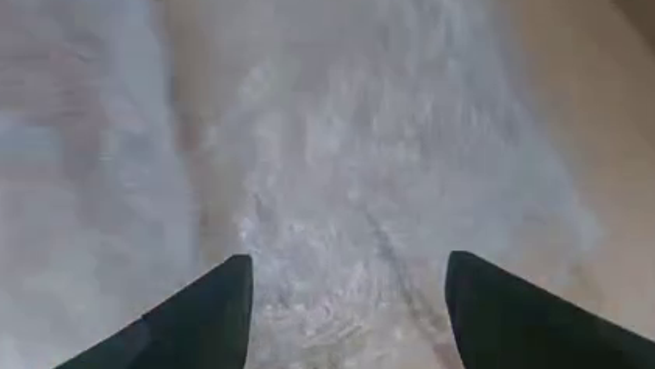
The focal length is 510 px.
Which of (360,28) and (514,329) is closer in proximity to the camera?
(514,329)

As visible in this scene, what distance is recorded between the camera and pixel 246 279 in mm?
94

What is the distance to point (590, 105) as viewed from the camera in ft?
0.77

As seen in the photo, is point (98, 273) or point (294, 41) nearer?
point (98, 273)

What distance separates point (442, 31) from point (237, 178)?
12.2cm

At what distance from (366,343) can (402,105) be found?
0.10m

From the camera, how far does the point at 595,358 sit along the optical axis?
0.06 metres

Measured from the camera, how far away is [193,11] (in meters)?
0.23

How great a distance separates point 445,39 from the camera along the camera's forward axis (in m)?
0.24

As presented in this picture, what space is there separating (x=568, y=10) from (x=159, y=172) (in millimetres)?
212

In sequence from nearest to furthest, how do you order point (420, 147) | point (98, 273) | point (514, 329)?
point (514, 329), point (98, 273), point (420, 147)

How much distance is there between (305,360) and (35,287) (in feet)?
0.34

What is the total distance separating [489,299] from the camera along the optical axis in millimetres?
87

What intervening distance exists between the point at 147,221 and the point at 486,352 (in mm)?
145

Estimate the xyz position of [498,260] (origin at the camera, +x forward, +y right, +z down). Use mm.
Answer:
(201, 67, 30)

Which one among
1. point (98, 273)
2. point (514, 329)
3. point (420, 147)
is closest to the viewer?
point (514, 329)

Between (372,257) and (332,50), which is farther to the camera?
(332,50)

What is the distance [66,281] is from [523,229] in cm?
17.9

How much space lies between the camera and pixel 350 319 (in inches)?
7.35

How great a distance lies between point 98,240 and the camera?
0.19 metres

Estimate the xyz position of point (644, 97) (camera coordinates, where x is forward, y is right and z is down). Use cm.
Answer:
(23.8, 14.6, -4.0)

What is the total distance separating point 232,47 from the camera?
0.23 metres

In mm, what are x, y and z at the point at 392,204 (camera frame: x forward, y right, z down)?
(206, 26, 8)
